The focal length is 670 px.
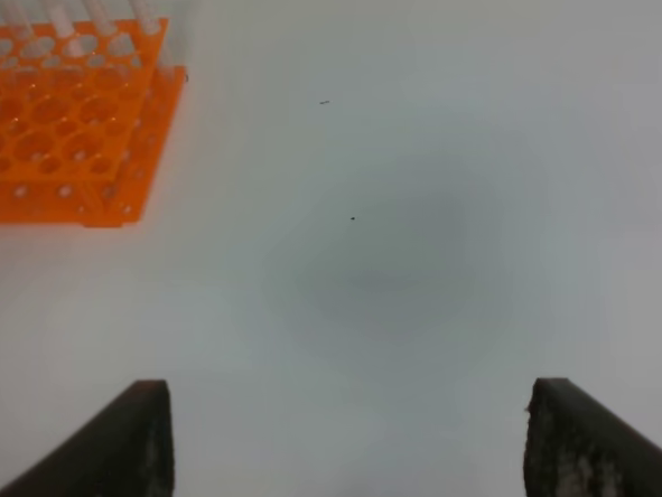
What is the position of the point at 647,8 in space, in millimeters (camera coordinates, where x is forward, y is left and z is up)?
(557, -257, 195)

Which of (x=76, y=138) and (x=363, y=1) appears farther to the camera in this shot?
(x=363, y=1)

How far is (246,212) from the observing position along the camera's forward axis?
1.575ft

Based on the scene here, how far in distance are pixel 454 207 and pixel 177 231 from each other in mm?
194

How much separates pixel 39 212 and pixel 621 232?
1.288ft

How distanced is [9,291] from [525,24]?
448 millimetres

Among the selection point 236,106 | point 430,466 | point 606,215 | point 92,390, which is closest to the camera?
point 430,466

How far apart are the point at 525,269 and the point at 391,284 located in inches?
3.31

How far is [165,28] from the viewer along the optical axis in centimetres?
51.8

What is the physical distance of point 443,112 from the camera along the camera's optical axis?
516 mm

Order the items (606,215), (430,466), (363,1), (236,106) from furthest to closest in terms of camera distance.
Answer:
(363,1) → (236,106) → (606,215) → (430,466)

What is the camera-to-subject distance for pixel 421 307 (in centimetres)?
41.8

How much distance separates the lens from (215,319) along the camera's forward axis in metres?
0.430

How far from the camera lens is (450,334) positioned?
1.327ft

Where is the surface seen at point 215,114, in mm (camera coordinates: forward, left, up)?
(544, 93, 108)

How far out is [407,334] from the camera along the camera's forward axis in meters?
0.408

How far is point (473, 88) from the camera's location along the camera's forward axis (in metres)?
0.527

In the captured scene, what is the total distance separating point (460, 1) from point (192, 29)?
239 millimetres

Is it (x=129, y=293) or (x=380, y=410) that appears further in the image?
(x=129, y=293)

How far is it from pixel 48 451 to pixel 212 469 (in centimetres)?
9.9

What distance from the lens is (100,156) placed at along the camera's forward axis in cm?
44.7

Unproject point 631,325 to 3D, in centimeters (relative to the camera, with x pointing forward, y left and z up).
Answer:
(39.5, -17.3, -4.4)
